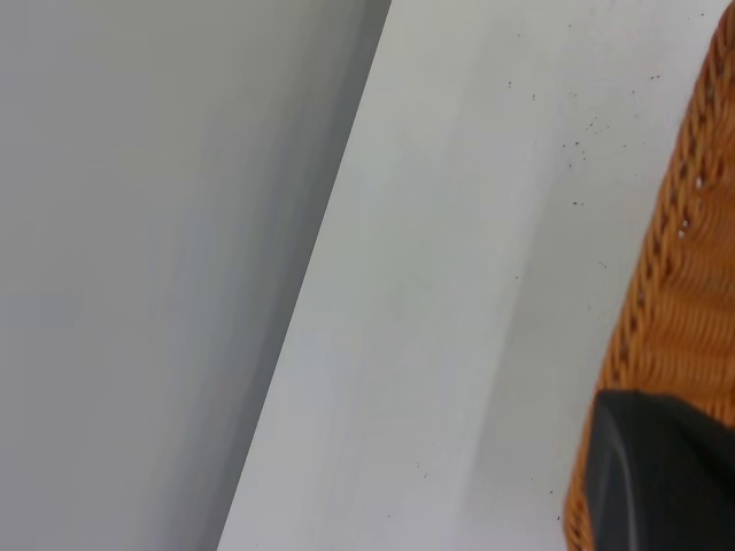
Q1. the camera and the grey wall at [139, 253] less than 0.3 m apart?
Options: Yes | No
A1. No

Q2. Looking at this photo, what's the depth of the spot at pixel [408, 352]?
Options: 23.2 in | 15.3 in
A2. 23.2 in

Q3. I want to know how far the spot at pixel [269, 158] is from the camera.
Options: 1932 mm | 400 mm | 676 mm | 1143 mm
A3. 676 mm

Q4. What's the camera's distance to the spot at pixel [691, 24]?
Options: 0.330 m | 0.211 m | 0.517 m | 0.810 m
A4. 0.517 m

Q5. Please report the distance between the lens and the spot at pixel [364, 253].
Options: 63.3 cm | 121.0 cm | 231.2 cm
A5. 63.3 cm

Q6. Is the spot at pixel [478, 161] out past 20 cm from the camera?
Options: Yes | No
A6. Yes

